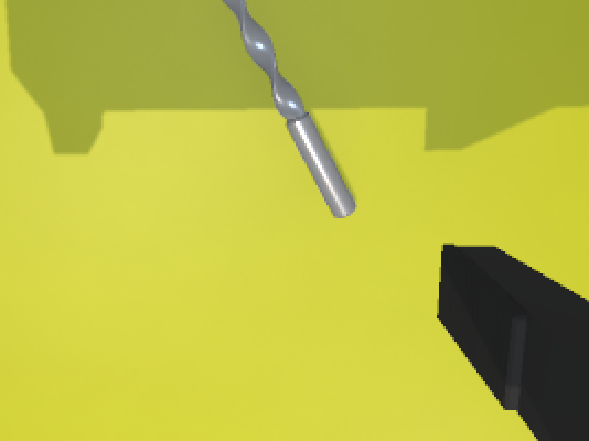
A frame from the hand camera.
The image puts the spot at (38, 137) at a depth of 19 cm.
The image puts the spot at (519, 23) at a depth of 20 cm.
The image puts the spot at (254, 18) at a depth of 19 cm.
